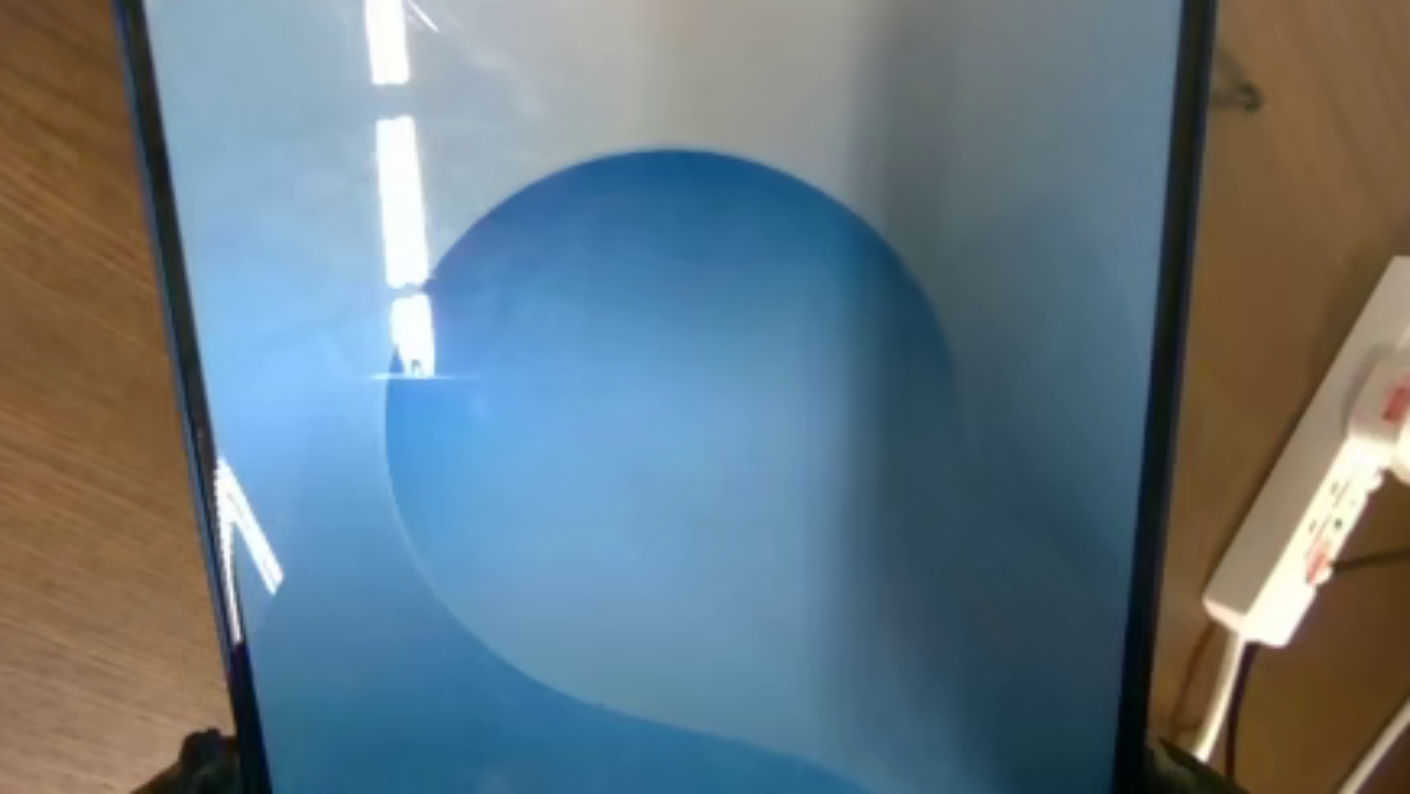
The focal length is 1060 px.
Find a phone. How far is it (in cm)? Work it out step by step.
Position in the image: (669, 137)
Edge pixels: (186, 424), (1171, 424)
Apparent size = 1171 - 186 = 985 px
Physical size ≈ 7.4 cm
Depth = focal length * physical size / apparent size = 1060 * 7.4 / 985 = 8.0 cm
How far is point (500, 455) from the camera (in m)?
0.08
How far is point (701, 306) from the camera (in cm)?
7.7
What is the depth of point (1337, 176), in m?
0.48
